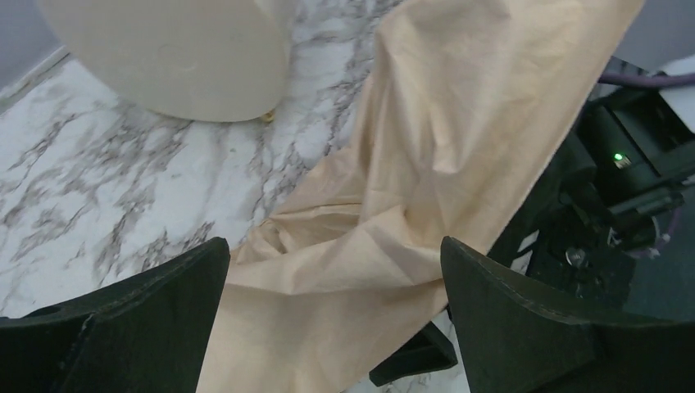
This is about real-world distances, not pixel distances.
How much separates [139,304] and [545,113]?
0.172 metres

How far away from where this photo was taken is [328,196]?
0.891 feet

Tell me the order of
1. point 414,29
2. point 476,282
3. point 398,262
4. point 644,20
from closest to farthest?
point 476,282
point 398,262
point 414,29
point 644,20

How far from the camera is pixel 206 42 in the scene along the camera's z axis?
1.140 feet

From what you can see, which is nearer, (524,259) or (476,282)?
(476,282)

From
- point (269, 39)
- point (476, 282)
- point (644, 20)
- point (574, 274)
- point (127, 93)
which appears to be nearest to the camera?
point (476, 282)

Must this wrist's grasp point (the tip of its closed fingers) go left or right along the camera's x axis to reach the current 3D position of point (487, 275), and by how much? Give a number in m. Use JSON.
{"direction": "right", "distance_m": 0.046}

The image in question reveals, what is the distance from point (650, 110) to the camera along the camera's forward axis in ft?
0.735

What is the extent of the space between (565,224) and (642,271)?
119 millimetres

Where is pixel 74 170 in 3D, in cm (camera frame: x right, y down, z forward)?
(-35.1, -3.8, 44.6)

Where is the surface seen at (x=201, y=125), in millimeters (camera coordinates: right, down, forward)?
(-208, -104, 491)

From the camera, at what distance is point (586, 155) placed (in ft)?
0.599

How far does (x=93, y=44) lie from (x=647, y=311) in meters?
0.715

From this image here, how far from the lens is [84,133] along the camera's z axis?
0.468 metres

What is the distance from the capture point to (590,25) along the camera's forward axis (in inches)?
5.92

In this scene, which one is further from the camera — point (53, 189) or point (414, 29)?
point (53, 189)

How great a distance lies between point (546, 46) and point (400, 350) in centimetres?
23.0

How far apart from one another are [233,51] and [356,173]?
8.20 inches

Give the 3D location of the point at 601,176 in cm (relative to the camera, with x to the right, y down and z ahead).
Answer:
(16.9, -1.6, 23.8)

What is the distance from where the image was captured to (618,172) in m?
0.230

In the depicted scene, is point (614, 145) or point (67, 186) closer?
point (614, 145)

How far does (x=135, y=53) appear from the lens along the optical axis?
364 millimetres

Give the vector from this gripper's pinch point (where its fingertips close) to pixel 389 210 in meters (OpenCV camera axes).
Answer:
(0.028, -0.013, 0.042)

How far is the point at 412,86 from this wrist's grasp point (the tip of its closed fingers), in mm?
103

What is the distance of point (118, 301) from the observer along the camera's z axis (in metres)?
0.081

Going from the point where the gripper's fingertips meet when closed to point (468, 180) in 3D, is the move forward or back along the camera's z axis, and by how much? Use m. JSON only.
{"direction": "forward", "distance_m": 0.026}

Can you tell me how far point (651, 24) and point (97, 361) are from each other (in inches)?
30.88
